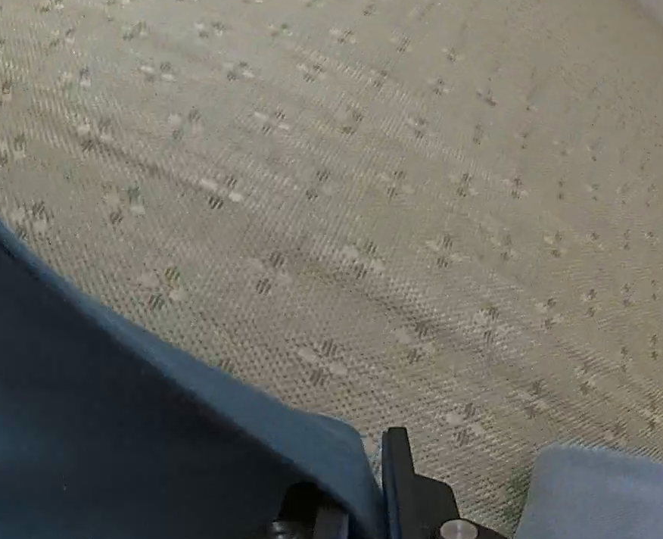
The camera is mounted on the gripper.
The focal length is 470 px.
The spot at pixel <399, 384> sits 172 mm from the camera.
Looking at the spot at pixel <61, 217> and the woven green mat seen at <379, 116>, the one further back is the woven green mat seen at <379, 116>.
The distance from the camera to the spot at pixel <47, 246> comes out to 150 mm.
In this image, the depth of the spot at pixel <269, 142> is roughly 202 mm.
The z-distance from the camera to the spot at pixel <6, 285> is 133 mm.
